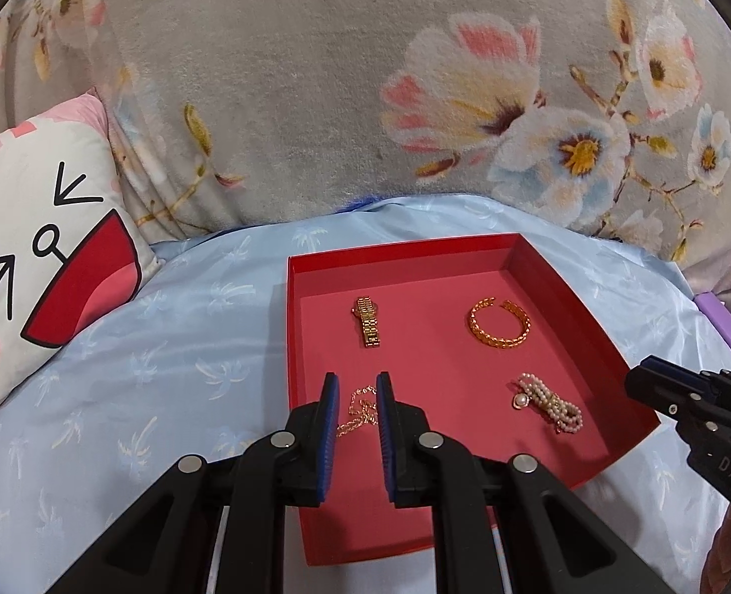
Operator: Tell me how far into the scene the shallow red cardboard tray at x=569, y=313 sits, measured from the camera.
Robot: 23.3 cm.
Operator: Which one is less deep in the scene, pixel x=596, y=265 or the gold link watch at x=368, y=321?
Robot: The gold link watch at x=368, y=321.
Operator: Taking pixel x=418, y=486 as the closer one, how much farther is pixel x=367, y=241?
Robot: 28.1 cm.
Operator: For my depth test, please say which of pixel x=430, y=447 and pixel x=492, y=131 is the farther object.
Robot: Pixel x=492, y=131.
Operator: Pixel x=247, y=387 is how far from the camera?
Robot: 22.4 cm.
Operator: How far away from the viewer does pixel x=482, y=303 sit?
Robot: 28.1 cm.
